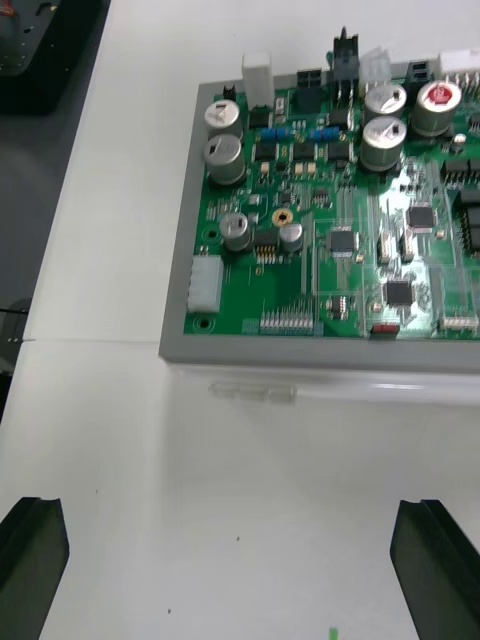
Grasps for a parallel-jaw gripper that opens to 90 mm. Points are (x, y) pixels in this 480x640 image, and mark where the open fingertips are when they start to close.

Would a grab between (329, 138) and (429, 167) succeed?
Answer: Yes

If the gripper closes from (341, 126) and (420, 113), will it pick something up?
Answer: No

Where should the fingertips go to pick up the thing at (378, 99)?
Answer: [[376, 195], [383, 80]]

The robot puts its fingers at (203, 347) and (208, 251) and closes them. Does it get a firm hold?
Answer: No

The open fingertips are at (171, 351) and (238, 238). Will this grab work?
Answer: No

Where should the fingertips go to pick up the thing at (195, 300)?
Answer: [[191, 252], [222, 325]]

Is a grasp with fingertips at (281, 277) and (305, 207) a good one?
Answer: Yes

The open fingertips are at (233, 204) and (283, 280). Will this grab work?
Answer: Yes

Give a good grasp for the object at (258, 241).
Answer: [[260, 272], [267, 207]]

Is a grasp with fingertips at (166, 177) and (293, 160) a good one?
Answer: Yes

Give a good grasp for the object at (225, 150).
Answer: [[193, 172], [263, 161]]

